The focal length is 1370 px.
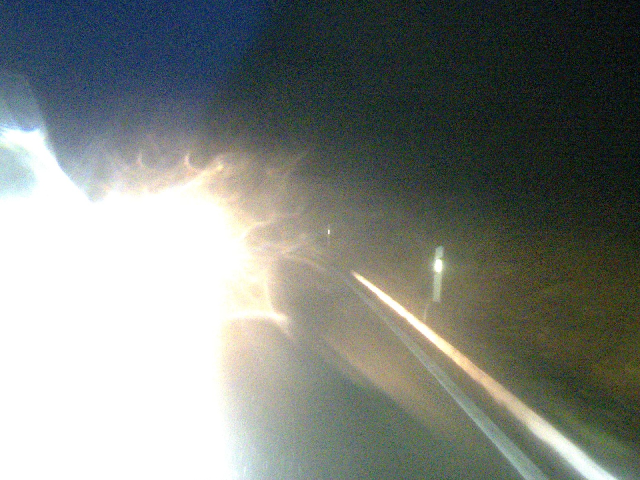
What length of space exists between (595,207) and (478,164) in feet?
30.1

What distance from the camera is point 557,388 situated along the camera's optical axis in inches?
453

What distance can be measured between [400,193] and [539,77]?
2177 cm

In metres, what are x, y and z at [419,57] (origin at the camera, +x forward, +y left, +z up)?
(51.41, -3.74, 6.81)

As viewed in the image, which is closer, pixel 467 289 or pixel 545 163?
pixel 467 289

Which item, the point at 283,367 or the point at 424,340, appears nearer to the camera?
the point at 283,367

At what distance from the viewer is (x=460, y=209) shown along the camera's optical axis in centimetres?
4214

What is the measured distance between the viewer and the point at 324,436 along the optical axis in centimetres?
981

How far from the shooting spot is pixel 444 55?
151 feet

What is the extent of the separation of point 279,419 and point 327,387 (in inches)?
82.0

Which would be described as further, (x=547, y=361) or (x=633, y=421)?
(x=547, y=361)

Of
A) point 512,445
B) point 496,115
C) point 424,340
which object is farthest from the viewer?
point 496,115

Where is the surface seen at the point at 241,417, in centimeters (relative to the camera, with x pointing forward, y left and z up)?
(1058, 61, -136)

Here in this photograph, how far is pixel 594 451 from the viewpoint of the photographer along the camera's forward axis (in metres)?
8.50

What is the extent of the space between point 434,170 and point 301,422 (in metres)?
36.1

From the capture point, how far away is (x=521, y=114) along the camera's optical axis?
35367 millimetres

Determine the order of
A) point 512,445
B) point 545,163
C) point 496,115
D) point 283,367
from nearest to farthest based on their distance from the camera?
point 512,445, point 283,367, point 545,163, point 496,115

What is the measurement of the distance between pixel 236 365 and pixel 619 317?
474 cm

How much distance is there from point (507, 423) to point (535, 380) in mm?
2294

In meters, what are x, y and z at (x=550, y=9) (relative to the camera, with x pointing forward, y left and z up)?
(35.49, -5.97, 5.91)

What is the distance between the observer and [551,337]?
54.7 feet

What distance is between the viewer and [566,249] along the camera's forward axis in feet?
86.3

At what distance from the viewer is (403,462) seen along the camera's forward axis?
8.60 meters
